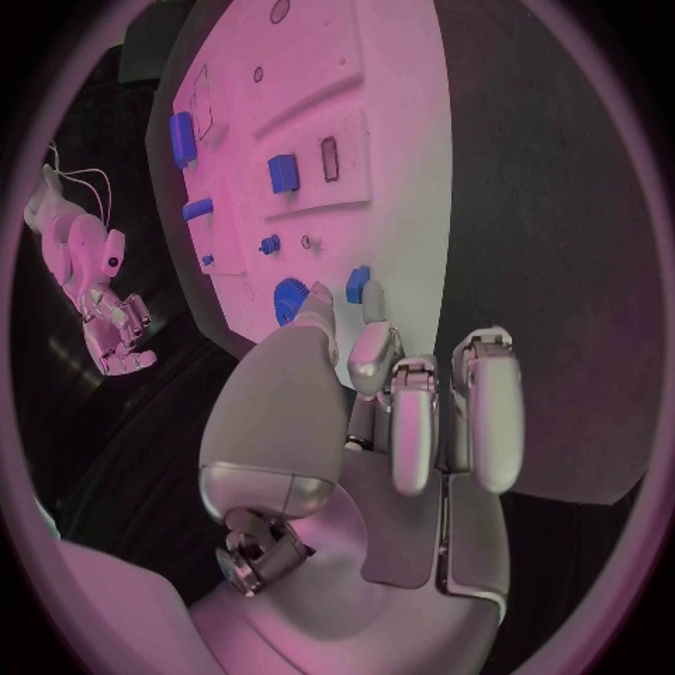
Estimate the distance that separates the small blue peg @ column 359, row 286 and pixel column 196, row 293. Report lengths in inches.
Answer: 19.8 in
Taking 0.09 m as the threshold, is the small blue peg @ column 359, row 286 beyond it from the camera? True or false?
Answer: true
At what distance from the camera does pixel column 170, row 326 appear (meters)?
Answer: 0.884 m
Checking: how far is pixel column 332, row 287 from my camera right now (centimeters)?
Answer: 17.8 cm
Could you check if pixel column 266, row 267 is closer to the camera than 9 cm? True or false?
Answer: false
